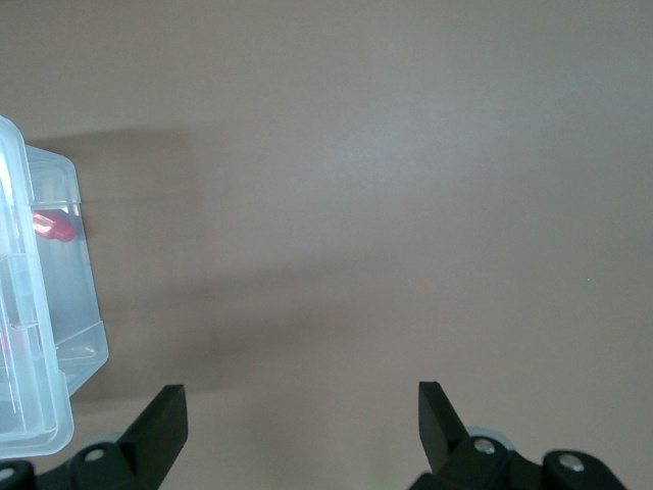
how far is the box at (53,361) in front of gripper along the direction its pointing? ~29.5 centimeters
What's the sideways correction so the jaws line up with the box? left 31.6 centimeters
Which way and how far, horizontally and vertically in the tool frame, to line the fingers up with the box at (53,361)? left 31.6 centimeters / down 11.3 centimeters
